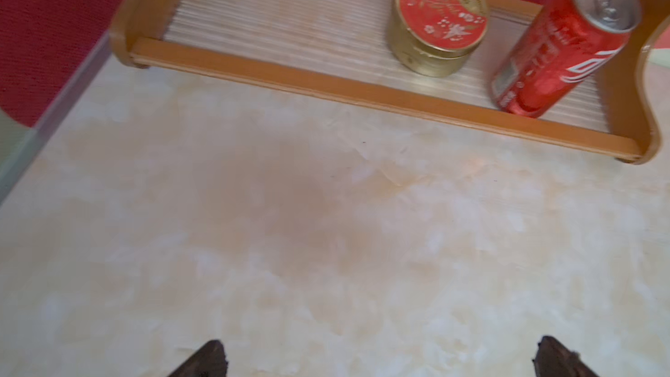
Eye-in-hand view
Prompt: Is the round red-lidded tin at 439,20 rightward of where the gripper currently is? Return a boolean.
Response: true

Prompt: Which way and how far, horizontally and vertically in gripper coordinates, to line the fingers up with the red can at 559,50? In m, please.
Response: Move the gripper 0.142 meters right and 0.066 meters up.

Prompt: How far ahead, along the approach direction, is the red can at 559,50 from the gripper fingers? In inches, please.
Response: 7.5 inches.

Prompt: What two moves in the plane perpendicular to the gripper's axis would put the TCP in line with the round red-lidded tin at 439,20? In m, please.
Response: Go 0.060 meters right and 0.084 meters up.

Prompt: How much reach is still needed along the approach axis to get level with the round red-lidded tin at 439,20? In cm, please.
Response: Approximately 26.4 centimeters.

